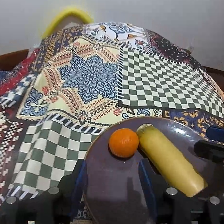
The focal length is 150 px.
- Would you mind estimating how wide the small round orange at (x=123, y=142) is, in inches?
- around 1.4 inches
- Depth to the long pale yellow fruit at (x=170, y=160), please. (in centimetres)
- around 16.0 centimetres
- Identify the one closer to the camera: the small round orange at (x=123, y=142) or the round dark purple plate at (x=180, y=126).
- the small round orange
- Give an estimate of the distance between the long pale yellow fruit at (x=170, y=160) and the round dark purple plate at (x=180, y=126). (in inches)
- around 3.2 inches
